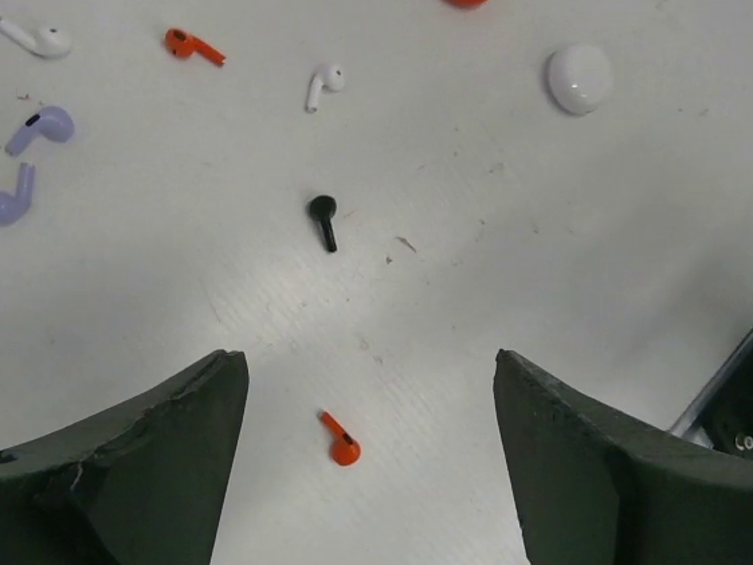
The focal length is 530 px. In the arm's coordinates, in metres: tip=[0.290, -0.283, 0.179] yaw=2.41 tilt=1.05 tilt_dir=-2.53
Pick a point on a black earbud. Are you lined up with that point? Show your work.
Black earbud: pixel (322, 207)
Spot straight below the gripper: (270, 363)
Gap right in the picture: about 0.025 m
Gap up in the picture: about 0.089 m
Picture right, in the arm's axes = (cos(yaw), sin(yaw)) = (cos(2.41), sin(2.41)) = (-0.744, 0.668)
Picture up, in the arm's axes = (-sin(yaw), cos(yaw)) = (-0.668, -0.744)
Move = gap right * picture right + gap up * picture up = 0.025 * (-0.744, 0.668) + 0.089 * (-0.668, -0.744) = (-0.078, -0.050) m
Target = tip + move = (0.290, -0.283) + (-0.078, -0.050) = (0.212, -0.333) m
Length of the move = sqrt((-0.078)^2 + (-0.050)^2) = 0.093 m
Lined up (within 0.02 m)? 0.093 >= 0.02, so no
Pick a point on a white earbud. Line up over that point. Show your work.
White earbud: pixel (329, 77)
Spot straight below the gripper: (270, 363)
Gap right in the picture: about 0.026 m
Gap up in the picture: about 0.166 m
Picture right, in the arm's axes = (cos(yaw), sin(yaw)) = (cos(2.41), sin(2.41)) = (-0.744, 0.668)
Picture up, in the arm's axes = (-sin(yaw), cos(yaw)) = (-0.668, -0.744)
Move = gap right * picture right + gap up * picture up = 0.026 * (-0.744, 0.668) + 0.166 * (-0.668, -0.744) = (-0.130, -0.106) m
Target = tip + move = (0.290, -0.283) + (-0.130, -0.106) = (0.160, -0.389) m
Length of the move = sqrt((-0.130)^2 + (-0.106)^2) = 0.168 m
Lined up to begin with (within 0.02 m)? 0.168 >= 0.02, so no
